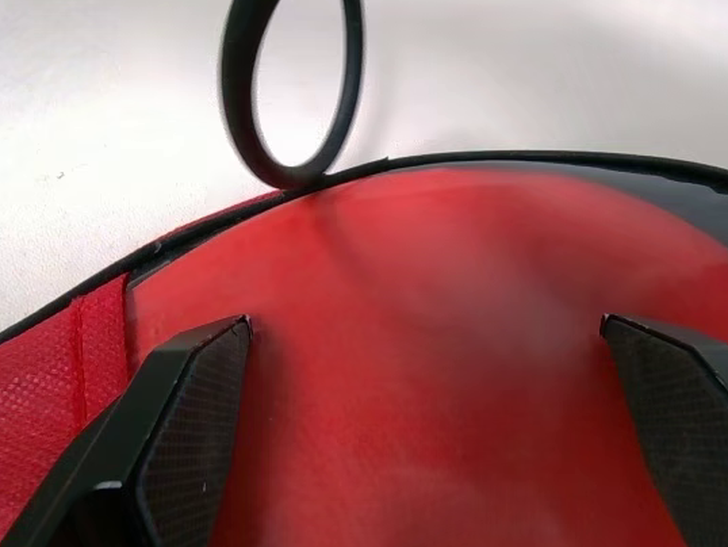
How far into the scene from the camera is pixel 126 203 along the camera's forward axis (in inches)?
6.19

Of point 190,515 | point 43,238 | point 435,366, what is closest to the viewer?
point 190,515

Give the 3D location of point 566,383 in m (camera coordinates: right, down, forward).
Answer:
(0.037, 0.020, 0.097)

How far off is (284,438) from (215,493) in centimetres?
1.6

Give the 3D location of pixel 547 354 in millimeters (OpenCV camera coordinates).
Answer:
(35, 15, 101)

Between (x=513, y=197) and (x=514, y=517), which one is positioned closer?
(x=514, y=517)

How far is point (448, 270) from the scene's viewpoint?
11.2 centimetres

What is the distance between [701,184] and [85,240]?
16.7cm

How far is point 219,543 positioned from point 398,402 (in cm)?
3.7

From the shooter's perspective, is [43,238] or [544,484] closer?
[544,484]

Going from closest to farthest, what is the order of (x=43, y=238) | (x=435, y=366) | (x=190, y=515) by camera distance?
(x=190, y=515) < (x=435, y=366) < (x=43, y=238)

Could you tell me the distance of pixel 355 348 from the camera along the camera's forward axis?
0.102m

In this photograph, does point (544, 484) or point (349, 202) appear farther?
point (349, 202)

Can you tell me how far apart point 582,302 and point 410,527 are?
0.184 feet

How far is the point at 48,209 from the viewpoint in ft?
0.508

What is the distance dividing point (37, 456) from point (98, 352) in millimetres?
19

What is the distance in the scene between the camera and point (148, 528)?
0.061 m

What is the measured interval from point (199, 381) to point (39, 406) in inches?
1.34

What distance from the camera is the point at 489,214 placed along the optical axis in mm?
120

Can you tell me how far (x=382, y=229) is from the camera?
11.8cm

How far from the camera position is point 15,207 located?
0.154 m

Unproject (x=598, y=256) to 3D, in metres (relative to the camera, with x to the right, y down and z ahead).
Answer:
(0.050, -0.004, 0.113)

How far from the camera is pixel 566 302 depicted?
0.107m
